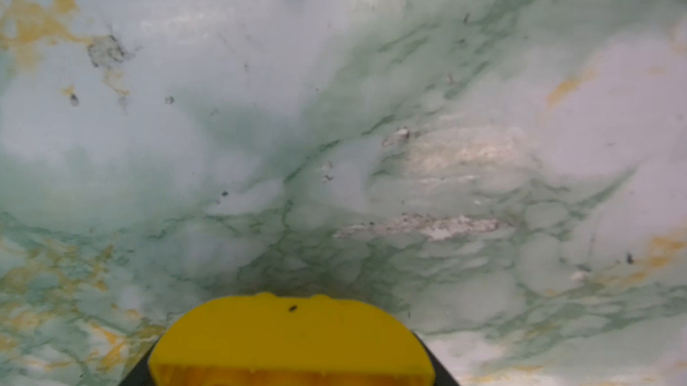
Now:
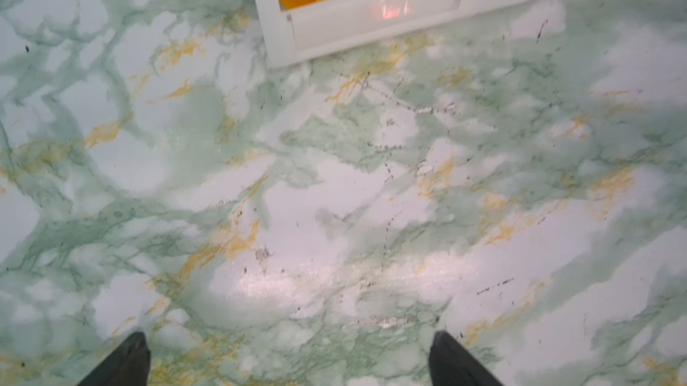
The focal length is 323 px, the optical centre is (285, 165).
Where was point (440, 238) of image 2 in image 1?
out of view
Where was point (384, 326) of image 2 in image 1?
[435, 235]
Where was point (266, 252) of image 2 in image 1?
[115, 46]
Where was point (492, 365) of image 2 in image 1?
[685, 319]
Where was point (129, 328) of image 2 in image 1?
out of view
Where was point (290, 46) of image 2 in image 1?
out of view
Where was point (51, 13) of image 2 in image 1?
out of view
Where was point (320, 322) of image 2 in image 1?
[276, 224]
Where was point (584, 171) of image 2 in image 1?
out of view
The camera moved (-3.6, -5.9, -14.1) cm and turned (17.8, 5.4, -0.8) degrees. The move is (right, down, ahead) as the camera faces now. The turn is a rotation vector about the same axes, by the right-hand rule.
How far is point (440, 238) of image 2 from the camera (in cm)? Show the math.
Same point in image 1: out of view, so can't triangulate
Estimated depth ≈ 22.2 cm
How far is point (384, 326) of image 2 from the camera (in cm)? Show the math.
Same point in image 1: (435, 235)
Lens distortion: small, but non-square pixels can throw off triangulation
Estimated depth ≈ 22.7 cm
